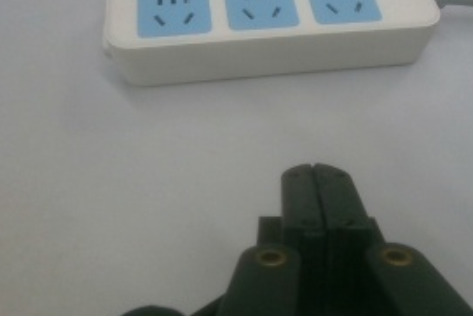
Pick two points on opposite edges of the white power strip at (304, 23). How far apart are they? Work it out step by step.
Actual size ~ 16.1 cm
Edge pixels: (105, 23), (435, 23)
Apparent size = 435 - 105 = 330 px
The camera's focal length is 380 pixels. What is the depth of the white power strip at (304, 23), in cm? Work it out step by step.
Depth = focal length * actual size / apparent size = 380 * 16.1 / 330 = 18.5 cm
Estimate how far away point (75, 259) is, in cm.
15.6
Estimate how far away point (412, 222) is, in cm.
17.4
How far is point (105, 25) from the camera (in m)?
0.177
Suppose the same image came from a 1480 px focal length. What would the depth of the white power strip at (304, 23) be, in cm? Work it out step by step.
Depth = focal length * actual size / apparent size = 1480 * 16.1 / 330 = 72.2 cm
